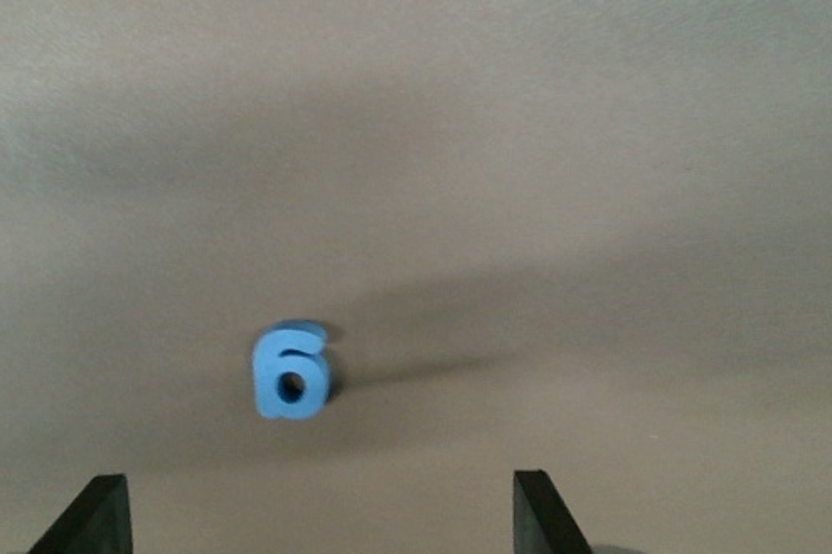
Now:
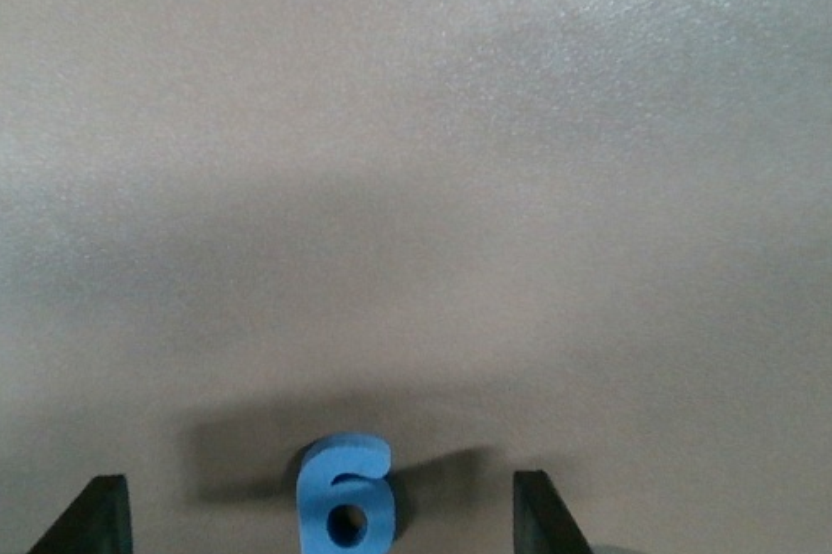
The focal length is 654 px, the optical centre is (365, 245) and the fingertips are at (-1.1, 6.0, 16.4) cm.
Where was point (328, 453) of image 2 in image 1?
[278, 334]
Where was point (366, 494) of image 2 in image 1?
[305, 365]
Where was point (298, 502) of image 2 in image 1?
[254, 369]
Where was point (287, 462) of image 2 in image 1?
[248, 341]
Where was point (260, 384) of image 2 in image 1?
[229, 280]
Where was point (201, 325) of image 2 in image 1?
[189, 223]
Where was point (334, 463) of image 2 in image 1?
[282, 342]
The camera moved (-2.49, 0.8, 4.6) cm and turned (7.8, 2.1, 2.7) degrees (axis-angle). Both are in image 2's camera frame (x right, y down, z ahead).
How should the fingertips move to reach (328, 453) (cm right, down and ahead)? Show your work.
In image 1: (278, 334)
Lens distortion: small
Corrected for the turn = (278, 334) rotated by (-7.8, -2.1, -2.7) degrees = (257, 433)
Disparity in x = 257 − 328 = -71 px
Pixels from centre = 257 − 365 = -108 px
Depth = (focal length × move right − pixels from centre × move ahead) ÷ disparity = (654 × (-2.49) − (-108) × 4.6) ÷ (-71) = (-1628.46 − (-496.8)) ÷ (-71) = -1131.66 ÷ (-71) = 15.9 cm
Right of the camera = (x − centre x) × depth ÷ focal length = (328 − 365) × 15.9 ÷ 654 = -0.9 cm
Down from the camera = (y − centre y) × depth ÷ focal length = (453 − 245) × 15.9 ÷ 654 = 5.1 cm
Offset = (right, down, depth) − fingertips = (-0.9, 5.1, 15.9) − (-1.1, 6.0, 16.4) = (0.2, -0.9, -0.5) cm
If I closed now, would that point be between the fingertips? yes
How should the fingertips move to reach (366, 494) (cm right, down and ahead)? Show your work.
In image 1: (305, 365)
Lens distortion: small
Corrected for the turn = (305, 365) rotated by (-7.8, -2.1, -2.7) degrees = (286, 464)
Disparity in x = 286 − 366 = -80 px
Pixels from centre = 286 − 365 = -79 px
Depth = (focal length × move right − pixels from centre × move ahead) ÷ disparity = (654 × (-2.49) − (-79) × 4.6) ÷ (-80) = (-1628.46 − (-363.4)) ÷ (-80) = -1265.06 ÷ (-80) = 15.8 cm
Right of the camera = (x − centre x) × depth ÷ focal length = (366 − 365) × 15.8 ÷ 654 = 0.0 cm
Down from the camera = (y − centre y) × depth ÷ focal length = (494 − 245) × 15.8 ÷ 654 = 6.0 cm
Offset = (right, down, depth) − fingertips = (0.0, 6.0, 15.8) − (-1.1, 6.0, 16.4) = (1.1, 0.0, -0.6) cm
If I closed now, would that point be between the fingertips? yes
